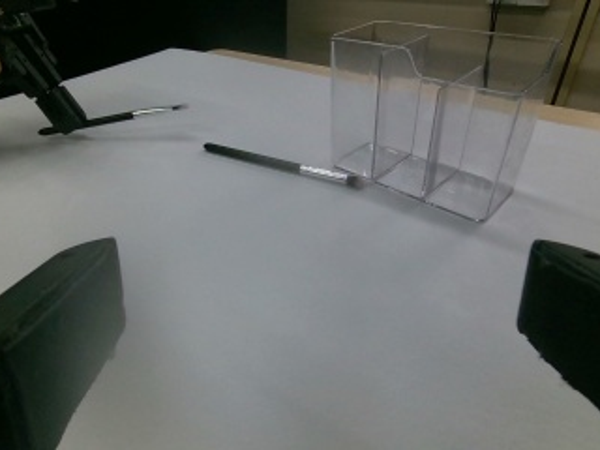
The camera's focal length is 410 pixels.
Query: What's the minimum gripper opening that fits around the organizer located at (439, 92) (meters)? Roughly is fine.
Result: 0.13m
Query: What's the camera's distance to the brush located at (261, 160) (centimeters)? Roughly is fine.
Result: 34cm
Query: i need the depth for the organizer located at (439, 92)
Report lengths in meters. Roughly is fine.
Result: 0.24m
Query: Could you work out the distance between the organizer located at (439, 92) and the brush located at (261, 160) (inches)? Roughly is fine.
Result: 6in
